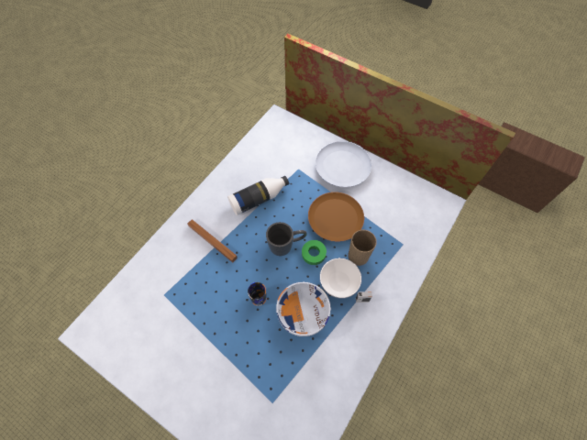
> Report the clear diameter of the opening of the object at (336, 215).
16.0 cm
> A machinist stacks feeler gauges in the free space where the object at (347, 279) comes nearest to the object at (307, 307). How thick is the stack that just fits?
1.2 cm
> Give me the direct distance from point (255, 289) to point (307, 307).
14.5 cm
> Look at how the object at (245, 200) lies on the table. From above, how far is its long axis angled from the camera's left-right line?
30 degrees
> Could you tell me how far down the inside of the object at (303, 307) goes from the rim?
5.1 cm
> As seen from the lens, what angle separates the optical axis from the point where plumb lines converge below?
28 degrees
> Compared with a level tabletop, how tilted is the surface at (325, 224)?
0 degrees
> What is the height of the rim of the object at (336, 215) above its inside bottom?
1.1 cm
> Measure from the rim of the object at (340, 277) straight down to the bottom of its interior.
3.3 cm
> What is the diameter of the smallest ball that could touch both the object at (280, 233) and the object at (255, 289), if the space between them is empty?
10.3 cm
